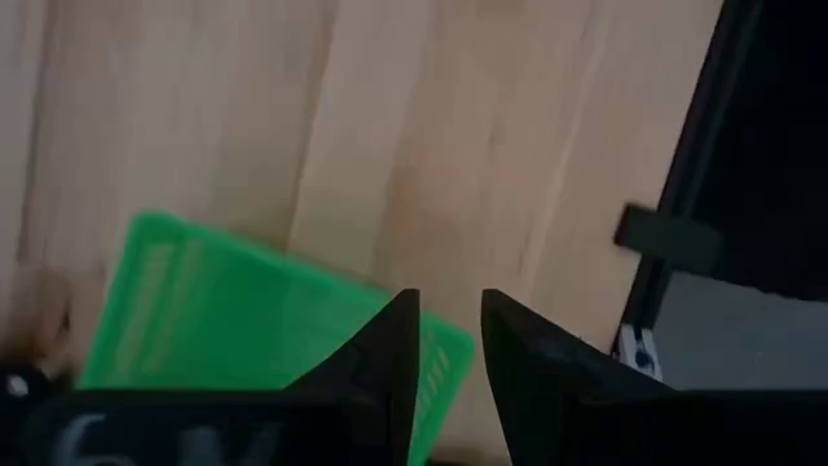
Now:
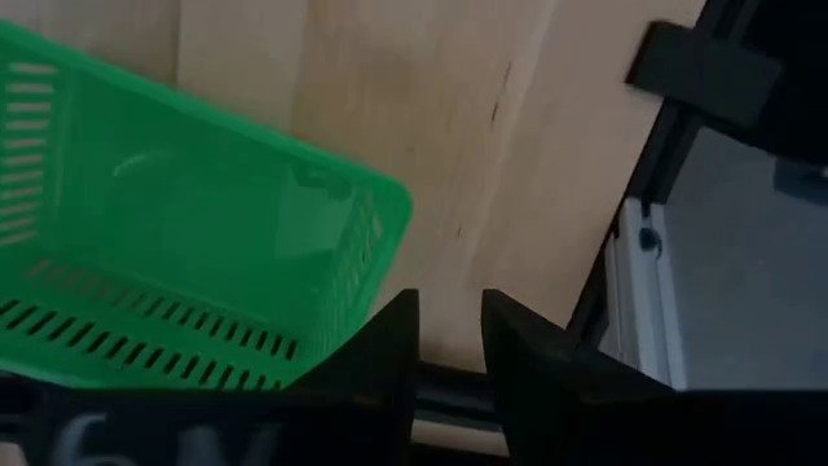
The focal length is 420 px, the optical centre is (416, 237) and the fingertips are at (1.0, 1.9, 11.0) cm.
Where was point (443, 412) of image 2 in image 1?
out of view
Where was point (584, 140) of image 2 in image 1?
[586, 282]
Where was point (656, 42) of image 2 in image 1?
[632, 218]
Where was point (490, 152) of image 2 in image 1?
[518, 290]
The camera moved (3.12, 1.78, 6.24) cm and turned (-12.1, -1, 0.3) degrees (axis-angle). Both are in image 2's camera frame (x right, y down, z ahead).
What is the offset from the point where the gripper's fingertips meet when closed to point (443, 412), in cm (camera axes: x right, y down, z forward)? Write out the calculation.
Same point in image 1: out of view, so can't triangulate
Estimated depth ≈ 23.5 cm
Right of the camera = (x - centre x) × depth / focal length = (443 - 416) × 23.5 / 420 = 1.5 cm
Down from the camera = (y - centre y) × depth / focal length = (412 - 237) × 23.5 / 420 = 9.8 cm
Offset = (right, down, depth) - fingertips = (1.5, 9.8, 23.5) - (1.0, 1.9, 11.0) = (0.5, 7.9, 12.5) cm
If I closed now, would that point be between the fingertips? no
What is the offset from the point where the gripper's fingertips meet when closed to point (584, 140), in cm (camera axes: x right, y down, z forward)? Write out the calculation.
Same point in image 1: (586, 282)
Lens distortion: small
Without the rotation = (586, 282) rotated by (12.1, 1, -0.3) degrees = (595, 192)
Parallax in y = 192 - 140 = 52 px
Pixels from centre = 192 - 237 = -45 px
Depth = (focal length × move down - pixels from centre × move ahead) / parallax = (420 × 1.78 - (-45) × 6.24) / 52 = (747.6 - (-280.8)) / 52 = 1028.4 / 52 = 19.8 cm
Right of the camera = (x - centre x) × depth / focal length = (584 - 416) × 19.8 / 420 = 7.9 cm
Down from the camera = (y - centre y) × depth / focal length = (140 - 237) × 19.8 / 420 = -4.6 cm
Offset = (right, down, depth) - fingertips = (7.9, -4.6, 19.8) - (1.0, 1.9, 11.0) = (6.9, -6.5, 8.8) cm
If I closed now, would that point be between the fingertips? no
